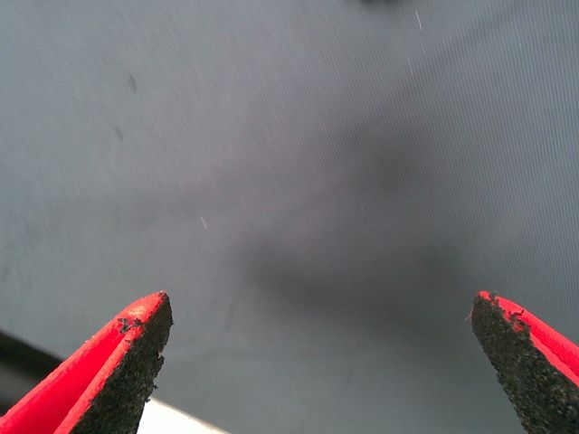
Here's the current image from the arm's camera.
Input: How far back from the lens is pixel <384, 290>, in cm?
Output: 18 cm
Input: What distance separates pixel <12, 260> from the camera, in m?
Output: 0.19 m
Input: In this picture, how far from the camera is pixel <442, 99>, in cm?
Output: 14 cm
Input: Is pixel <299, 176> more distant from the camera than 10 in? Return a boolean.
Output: False
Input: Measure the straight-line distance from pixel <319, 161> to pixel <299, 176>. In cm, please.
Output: 1 cm
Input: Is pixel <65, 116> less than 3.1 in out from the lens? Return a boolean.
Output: False
